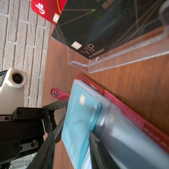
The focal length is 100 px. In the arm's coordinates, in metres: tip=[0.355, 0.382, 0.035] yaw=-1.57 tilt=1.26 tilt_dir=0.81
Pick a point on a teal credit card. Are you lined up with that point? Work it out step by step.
Teal credit card: pixel (81, 117)
Spot straight below the gripper: (83, 135)
Gap right in the picture ≈ -0.002 m
Gap up in the picture ≈ 0.017 m
Picture right, in the arm's axes = (cos(yaw), sin(yaw)) = (cos(-1.57), sin(-1.57)) = (0.001, -1.000)
Picture up, in the arm's axes = (-sin(yaw), cos(yaw)) = (1.000, 0.001)
Move = gap right * picture right + gap up * picture up = -0.002 * (0.001, -1.000) + 0.017 * (1.000, 0.001) = (0.017, 0.002) m
Goal = tip + move = (0.355, 0.382) + (0.017, 0.002) = (0.372, 0.384) m
Distance to move = sqrt(0.017^2 + 0.002^2) = 0.017 m
Lined up (within 0.02 m)? 0.017 < 0.02, so yes
